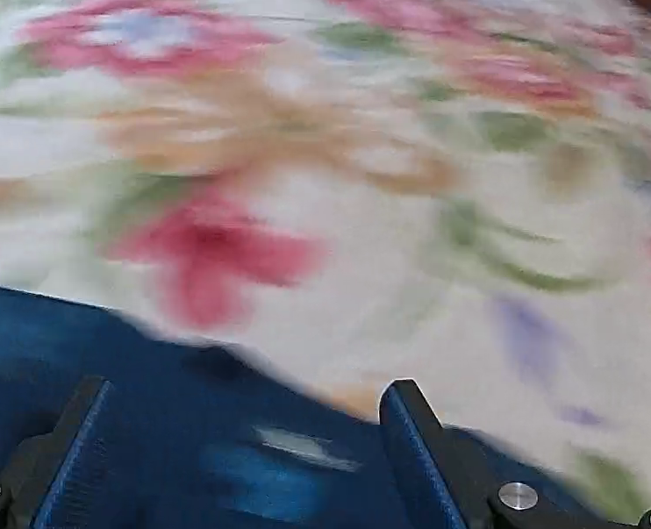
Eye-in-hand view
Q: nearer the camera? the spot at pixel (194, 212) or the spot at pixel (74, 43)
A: The spot at pixel (194, 212).
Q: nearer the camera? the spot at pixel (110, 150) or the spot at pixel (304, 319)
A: The spot at pixel (304, 319).
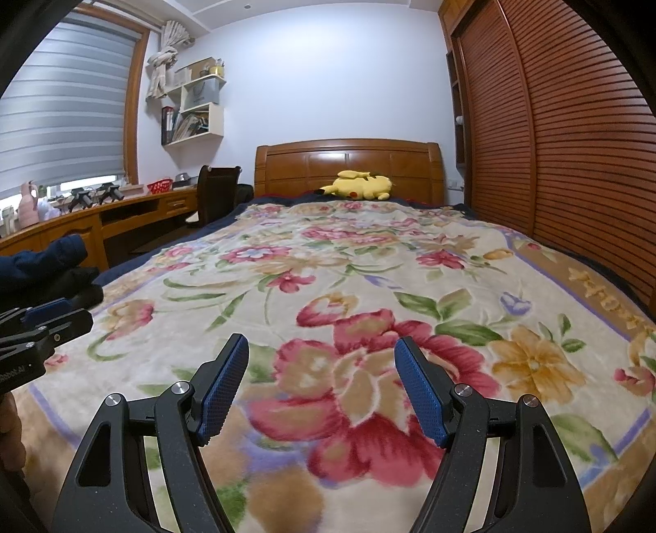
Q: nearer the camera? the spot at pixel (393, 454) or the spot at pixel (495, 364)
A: The spot at pixel (393, 454).
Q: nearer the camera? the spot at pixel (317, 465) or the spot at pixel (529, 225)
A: The spot at pixel (317, 465).
